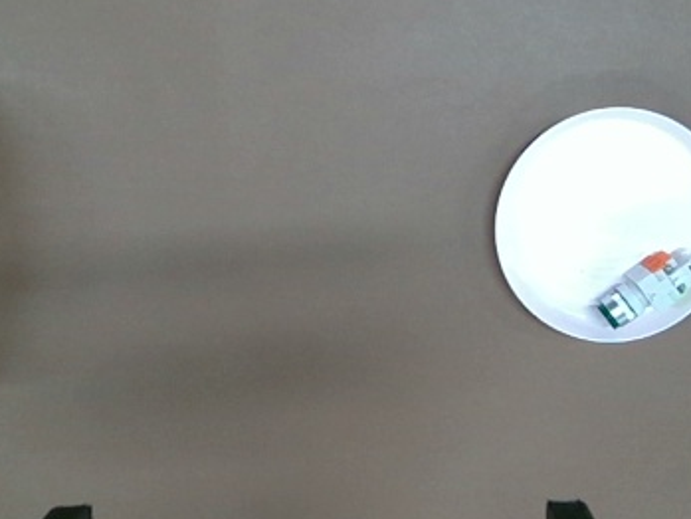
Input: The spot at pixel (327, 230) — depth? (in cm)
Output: It's 62.4 centimetres away.
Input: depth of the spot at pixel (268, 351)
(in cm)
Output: It's 64.7 centimetres away.
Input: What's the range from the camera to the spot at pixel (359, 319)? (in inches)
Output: Roughly 25.0 inches from the viewpoint.
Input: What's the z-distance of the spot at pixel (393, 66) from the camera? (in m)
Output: Approximately 0.596 metres.
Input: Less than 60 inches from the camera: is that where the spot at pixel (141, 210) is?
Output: yes
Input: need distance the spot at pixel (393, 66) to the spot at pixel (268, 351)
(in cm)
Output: They're about 25.5 centimetres apart.
